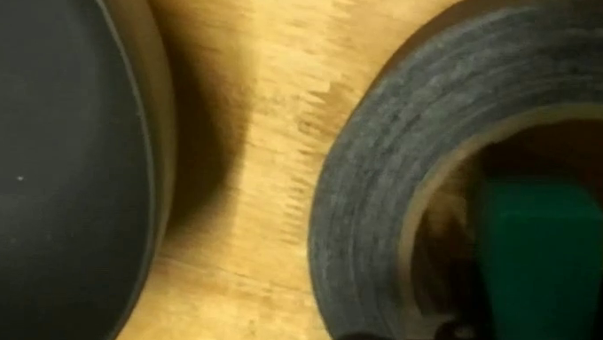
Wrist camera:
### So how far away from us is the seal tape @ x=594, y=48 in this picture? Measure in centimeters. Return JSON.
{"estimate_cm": 13.0}

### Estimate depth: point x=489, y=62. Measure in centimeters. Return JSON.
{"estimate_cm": 13.6}

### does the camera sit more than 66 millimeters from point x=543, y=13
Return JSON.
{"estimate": true}

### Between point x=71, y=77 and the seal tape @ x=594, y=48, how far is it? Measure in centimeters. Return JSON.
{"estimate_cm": 15.4}

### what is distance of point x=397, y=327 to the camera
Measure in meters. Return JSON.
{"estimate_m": 0.162}

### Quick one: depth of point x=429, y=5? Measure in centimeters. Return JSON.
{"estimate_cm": 18.1}

